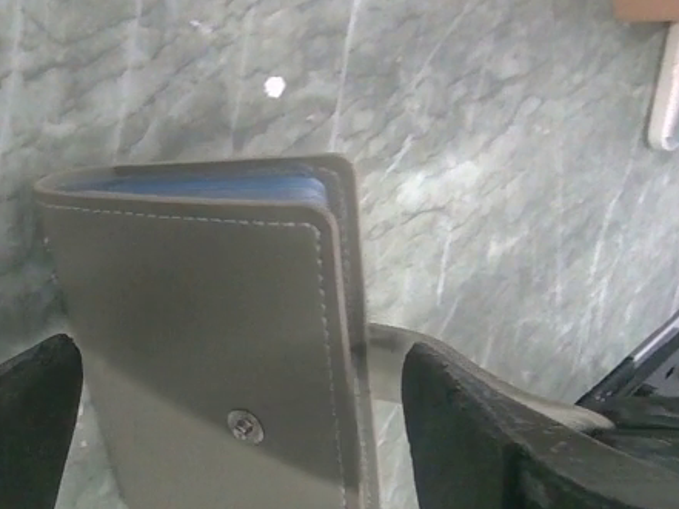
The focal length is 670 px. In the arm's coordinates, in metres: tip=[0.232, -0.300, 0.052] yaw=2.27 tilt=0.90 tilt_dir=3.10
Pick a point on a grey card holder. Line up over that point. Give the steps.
Grey card holder: at (202, 248)
Where the gripper would land: (239, 349)
Error right in the picture ≈ -0.014 m
Error up in the picture ≈ 0.026 m
Picture right, in the arm's axes = (cos(yaw), sin(yaw)) = (cos(2.27), sin(2.27)) = (-0.644, 0.765)
Picture up, in the arm's axes = (-sin(yaw), cos(yaw)) = (-0.765, -0.644)
Move = error right × picture right + error up × picture up = -0.014 × (-0.644, 0.765) + 0.026 × (-0.765, -0.644) = (-0.011, -0.027) m
New position = tip + move = (0.232, -0.300) + (-0.011, -0.027) = (0.221, -0.327) m
Distance to move = √((-0.011)² + (-0.027)²) = 0.029 m
Already lined up (within 0.02 m)? 0.029 ≥ 0.02, so no
